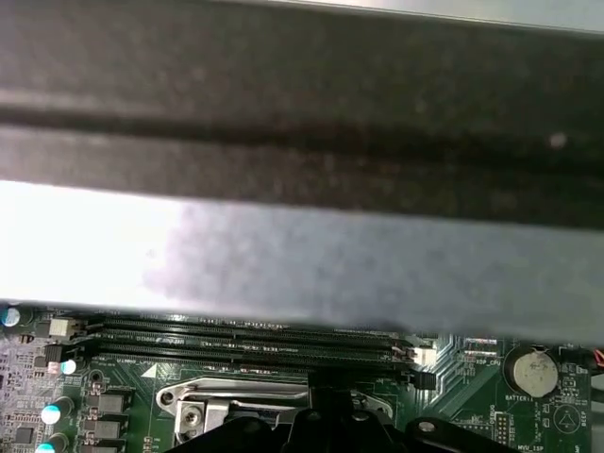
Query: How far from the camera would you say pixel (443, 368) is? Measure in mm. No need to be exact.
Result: 167 mm
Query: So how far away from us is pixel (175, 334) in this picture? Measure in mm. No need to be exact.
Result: 163 mm
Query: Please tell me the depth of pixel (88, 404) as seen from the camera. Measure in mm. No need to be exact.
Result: 160 mm
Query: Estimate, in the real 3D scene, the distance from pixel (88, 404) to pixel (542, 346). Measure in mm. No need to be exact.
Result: 202 mm
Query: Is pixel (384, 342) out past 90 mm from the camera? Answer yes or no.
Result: Yes
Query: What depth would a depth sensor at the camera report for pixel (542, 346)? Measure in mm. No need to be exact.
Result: 166 mm
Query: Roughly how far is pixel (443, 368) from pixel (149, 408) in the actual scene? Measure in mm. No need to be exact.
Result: 131 mm
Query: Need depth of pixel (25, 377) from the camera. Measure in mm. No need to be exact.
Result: 160 mm
